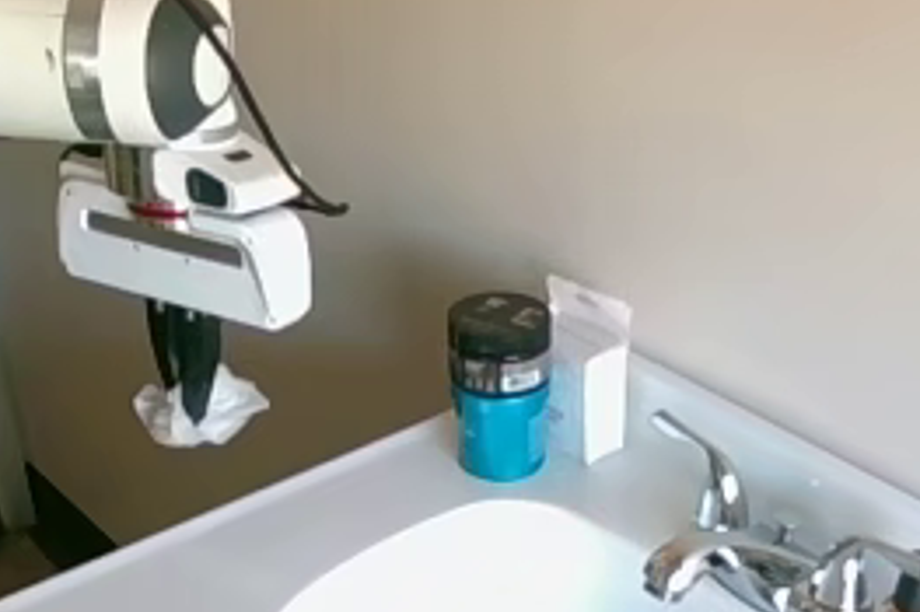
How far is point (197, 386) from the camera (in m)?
0.98
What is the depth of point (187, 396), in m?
0.98
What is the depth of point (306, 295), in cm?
92.0
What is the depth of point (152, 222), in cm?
90.4
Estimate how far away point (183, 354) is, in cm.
96.5
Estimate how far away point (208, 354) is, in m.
0.97
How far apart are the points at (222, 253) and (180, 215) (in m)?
0.04
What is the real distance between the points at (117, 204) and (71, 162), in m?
0.06
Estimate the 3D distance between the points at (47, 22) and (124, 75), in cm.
5.0
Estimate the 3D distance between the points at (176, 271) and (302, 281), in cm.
9.0
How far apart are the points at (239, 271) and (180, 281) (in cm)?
5.7
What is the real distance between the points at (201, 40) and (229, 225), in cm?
12.9
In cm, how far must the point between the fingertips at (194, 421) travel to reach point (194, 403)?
2.4
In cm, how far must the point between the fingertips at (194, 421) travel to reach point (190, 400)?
2.7
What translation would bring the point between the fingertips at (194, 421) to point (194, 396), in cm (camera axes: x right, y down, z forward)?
0.7, -1.6, -2.4
